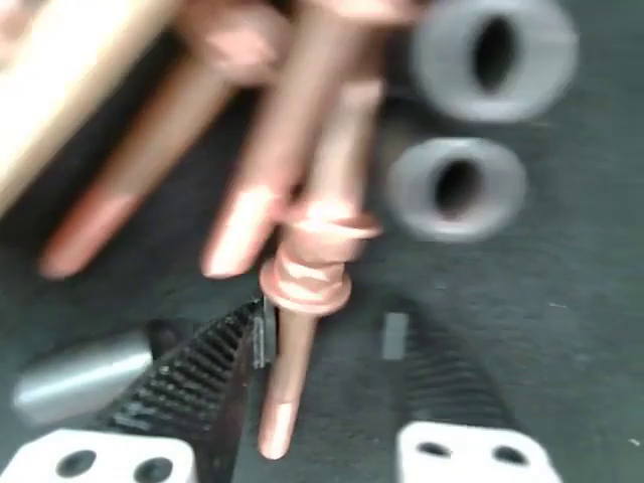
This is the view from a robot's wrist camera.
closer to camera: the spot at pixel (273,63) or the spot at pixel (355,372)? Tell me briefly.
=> The spot at pixel (273,63).
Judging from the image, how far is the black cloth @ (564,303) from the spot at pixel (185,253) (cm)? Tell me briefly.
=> 9.3 cm or so.
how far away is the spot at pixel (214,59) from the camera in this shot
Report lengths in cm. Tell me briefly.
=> It's 8.0 cm away.
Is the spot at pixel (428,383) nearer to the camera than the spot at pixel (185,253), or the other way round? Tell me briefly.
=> The spot at pixel (428,383) is closer.
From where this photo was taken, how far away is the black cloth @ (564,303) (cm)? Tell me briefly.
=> It's about 11.2 cm away.
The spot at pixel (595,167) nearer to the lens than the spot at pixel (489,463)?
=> No
